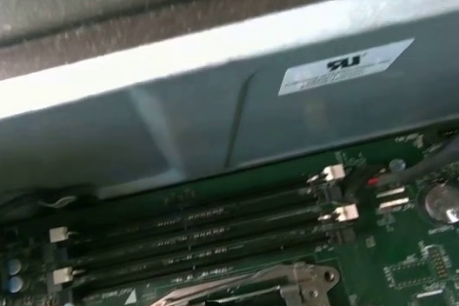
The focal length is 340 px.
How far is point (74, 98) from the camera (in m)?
0.046
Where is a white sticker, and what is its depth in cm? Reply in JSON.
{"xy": [347, 68], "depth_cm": 8.7}
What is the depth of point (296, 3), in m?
0.046
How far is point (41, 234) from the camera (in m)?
0.192
